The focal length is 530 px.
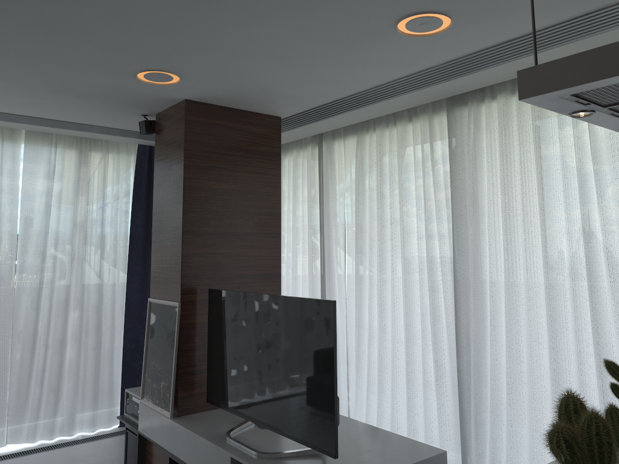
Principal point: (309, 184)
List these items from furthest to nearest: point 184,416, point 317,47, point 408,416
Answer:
point 408,416
point 184,416
point 317,47

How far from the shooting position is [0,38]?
259 cm

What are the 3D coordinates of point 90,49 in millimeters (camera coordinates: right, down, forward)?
(-1118, -690, 2725)

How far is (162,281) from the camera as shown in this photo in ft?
12.0

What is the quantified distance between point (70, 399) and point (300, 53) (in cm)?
360

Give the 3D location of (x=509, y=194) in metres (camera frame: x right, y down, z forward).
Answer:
(1.23, 0.06, 3.27)

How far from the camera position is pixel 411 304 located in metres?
3.86

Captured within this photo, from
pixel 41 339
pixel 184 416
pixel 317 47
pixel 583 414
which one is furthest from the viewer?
pixel 41 339

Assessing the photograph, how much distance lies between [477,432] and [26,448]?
3450 millimetres

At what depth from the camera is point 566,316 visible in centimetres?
299

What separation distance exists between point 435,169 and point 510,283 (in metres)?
0.95

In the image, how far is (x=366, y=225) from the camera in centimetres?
431

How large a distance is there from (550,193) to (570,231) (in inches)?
9.7

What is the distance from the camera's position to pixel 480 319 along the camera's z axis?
11.0 feet

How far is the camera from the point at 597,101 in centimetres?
107

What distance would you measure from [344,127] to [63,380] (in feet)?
10.4

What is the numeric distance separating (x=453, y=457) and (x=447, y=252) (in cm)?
133

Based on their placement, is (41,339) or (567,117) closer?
(567,117)

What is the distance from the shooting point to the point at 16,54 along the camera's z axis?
279 centimetres

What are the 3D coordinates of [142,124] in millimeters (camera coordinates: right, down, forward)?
(-1246, -445, 3981)

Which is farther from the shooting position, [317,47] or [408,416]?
[408,416]

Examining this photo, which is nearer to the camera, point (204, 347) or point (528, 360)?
point (528, 360)

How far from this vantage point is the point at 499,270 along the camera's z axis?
3.34 m
